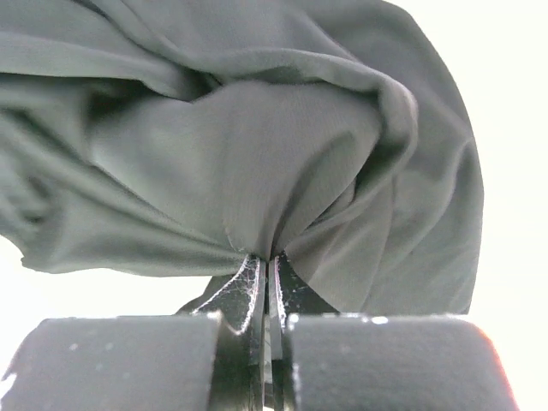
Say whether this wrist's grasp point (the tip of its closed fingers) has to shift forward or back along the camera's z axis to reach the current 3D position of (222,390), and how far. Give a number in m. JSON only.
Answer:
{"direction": "back", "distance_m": 0.109}

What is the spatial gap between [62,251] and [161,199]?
0.08 m

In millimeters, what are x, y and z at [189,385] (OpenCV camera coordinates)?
(-7, 16, 30)

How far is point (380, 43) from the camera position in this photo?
0.18 meters

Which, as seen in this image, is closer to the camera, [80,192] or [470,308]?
[80,192]

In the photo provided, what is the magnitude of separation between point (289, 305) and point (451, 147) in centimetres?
16.1

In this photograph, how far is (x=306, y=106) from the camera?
157mm

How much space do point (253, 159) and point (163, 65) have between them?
68mm

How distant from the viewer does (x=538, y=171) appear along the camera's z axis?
0.23 metres

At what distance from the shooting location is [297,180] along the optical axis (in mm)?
151

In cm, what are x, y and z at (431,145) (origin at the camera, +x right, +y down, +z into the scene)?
(9.2, -3.5, 19.2)

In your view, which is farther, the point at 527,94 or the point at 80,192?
the point at 527,94

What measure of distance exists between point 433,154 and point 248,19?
0.415 ft

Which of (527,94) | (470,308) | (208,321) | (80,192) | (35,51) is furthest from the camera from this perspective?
(470,308)

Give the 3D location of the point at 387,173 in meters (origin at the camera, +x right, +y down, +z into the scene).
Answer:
(0.063, -0.018, 0.182)

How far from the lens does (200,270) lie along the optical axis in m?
0.19

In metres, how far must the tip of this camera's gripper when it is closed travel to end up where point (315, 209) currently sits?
0.03

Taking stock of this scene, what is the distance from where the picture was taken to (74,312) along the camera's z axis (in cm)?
23.7

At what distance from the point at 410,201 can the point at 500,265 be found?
0.10 meters

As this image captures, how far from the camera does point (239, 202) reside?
0.15 meters

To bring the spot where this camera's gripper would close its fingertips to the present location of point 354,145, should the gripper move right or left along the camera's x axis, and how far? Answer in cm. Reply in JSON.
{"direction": "right", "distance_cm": 4.0}

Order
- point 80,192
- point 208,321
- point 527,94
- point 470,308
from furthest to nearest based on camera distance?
point 470,308 > point 527,94 > point 80,192 > point 208,321

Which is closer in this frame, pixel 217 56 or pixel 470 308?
pixel 217 56

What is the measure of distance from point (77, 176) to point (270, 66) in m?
0.12

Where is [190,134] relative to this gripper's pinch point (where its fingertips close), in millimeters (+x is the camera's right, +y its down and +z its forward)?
(-37, -55, 10)

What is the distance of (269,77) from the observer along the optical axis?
162 mm

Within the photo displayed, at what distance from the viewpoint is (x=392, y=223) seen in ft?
0.68
